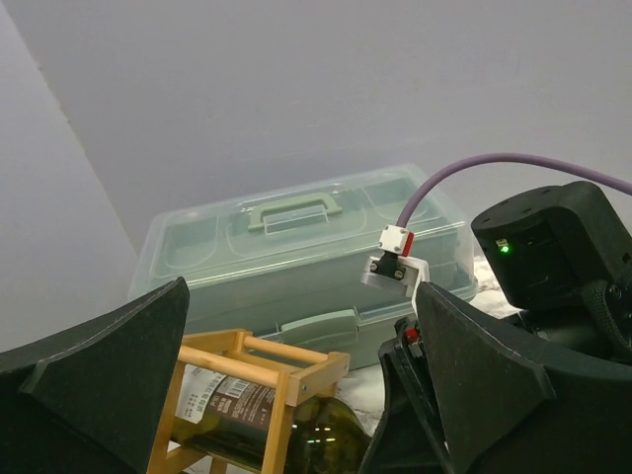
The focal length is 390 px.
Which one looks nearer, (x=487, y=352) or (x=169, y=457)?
(x=487, y=352)

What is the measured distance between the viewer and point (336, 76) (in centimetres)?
54.7

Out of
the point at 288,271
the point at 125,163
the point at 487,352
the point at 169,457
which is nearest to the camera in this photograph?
the point at 487,352

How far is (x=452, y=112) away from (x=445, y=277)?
0.260m

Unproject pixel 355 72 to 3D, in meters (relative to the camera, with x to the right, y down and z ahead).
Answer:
(0.050, -0.239, 0.544)

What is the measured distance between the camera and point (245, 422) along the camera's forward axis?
0.284 m

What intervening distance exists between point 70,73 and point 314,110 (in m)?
0.345

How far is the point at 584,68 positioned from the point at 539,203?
0.473 meters

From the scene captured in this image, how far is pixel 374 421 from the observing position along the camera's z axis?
48.4 cm

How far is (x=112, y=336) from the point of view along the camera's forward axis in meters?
0.094

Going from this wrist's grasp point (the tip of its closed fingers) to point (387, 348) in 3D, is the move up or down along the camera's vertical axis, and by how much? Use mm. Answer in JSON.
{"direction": "down", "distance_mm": 48}

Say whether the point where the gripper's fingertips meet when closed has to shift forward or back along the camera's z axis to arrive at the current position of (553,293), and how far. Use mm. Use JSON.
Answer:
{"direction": "forward", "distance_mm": 60}

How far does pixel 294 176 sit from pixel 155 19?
28.5 cm

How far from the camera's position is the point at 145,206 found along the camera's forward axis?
0.655m

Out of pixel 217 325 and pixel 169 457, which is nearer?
pixel 169 457

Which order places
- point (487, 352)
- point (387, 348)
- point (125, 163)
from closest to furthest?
point (487, 352) → point (387, 348) → point (125, 163)

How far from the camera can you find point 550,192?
21.8cm

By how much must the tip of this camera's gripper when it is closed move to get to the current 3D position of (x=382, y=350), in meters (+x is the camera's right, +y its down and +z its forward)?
(0.047, 0.050, 0.097)

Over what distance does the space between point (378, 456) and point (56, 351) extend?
0.216m

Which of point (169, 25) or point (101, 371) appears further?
point (169, 25)

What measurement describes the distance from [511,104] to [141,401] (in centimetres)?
62.2

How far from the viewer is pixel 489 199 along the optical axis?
2.156 feet

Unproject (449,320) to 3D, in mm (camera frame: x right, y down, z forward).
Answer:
(38, 23, 113)

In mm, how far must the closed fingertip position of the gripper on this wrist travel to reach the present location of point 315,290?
308

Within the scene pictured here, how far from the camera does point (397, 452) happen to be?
23.9 centimetres

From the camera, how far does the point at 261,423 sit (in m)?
0.278

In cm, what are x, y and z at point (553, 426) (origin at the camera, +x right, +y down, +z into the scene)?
(3.9, 3.1, 6.4)
